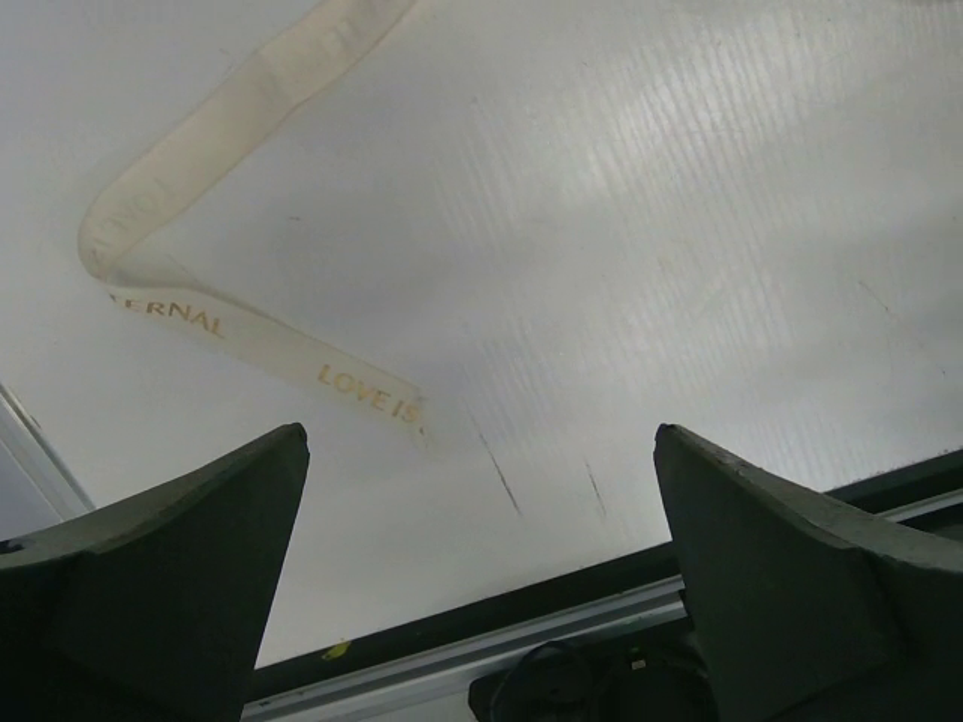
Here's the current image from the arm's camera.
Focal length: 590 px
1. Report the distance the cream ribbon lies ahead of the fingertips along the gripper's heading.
15.8 centimetres
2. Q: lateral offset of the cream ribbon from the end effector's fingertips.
Left 6.4 centimetres
